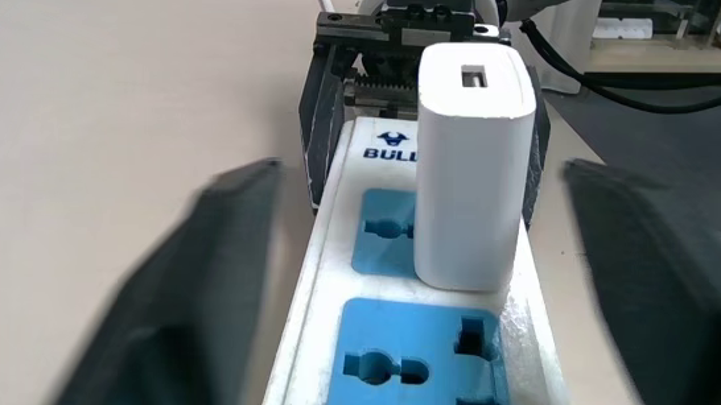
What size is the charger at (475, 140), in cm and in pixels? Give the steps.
True size: about 5.8 cm
Opposite edges: (471, 292), (478, 44)
Size in pixels = sqrt((478 - 471)^2 + (292 - 44)^2) = 248 px
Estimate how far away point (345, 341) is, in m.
0.11
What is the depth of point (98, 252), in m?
0.17
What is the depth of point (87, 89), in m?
0.27
